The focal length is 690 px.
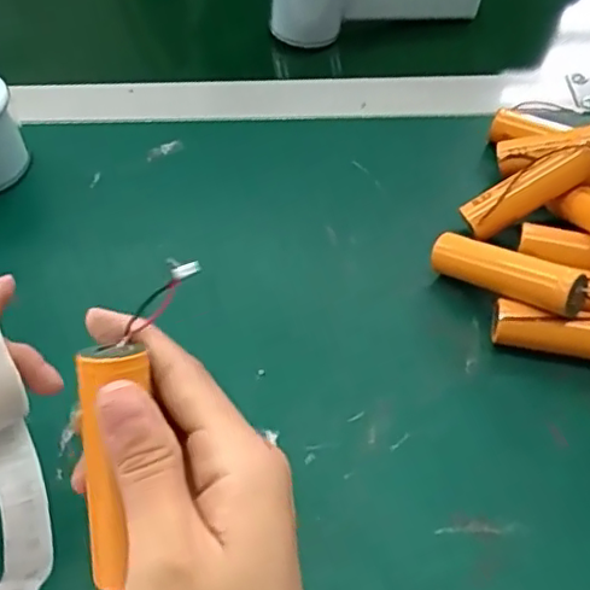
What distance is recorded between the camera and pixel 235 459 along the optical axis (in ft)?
0.640

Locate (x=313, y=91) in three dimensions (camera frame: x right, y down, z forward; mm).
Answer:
(12, -139, 460)

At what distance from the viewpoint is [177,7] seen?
0.898 meters

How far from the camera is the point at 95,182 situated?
41.7cm

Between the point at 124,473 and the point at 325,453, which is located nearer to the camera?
the point at 124,473

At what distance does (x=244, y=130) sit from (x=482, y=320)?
7.46 inches

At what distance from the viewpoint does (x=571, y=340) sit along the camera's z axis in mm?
334

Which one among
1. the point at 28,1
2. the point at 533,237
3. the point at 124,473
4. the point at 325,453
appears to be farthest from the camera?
the point at 28,1

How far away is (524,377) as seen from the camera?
0.341 m

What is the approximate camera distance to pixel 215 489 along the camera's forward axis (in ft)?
0.632

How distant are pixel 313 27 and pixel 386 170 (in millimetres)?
141

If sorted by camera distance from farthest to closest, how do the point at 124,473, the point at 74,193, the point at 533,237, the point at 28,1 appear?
the point at 28,1 → the point at 74,193 → the point at 533,237 → the point at 124,473

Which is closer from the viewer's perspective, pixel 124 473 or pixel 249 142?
pixel 124 473

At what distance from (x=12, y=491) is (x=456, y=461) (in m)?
0.185

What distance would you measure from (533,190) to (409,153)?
0.281ft

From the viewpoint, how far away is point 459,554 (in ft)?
0.977

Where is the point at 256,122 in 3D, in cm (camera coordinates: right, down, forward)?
(-2.5, -11.2, 44.0)

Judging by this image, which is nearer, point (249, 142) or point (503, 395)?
point (503, 395)

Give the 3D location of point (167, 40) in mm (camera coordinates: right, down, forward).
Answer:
(-185, -368, 957)

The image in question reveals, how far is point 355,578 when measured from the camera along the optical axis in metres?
0.293

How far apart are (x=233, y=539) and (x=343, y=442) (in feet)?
0.476

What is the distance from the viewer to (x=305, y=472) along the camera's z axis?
31.8 centimetres

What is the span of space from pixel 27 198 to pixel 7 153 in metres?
0.031
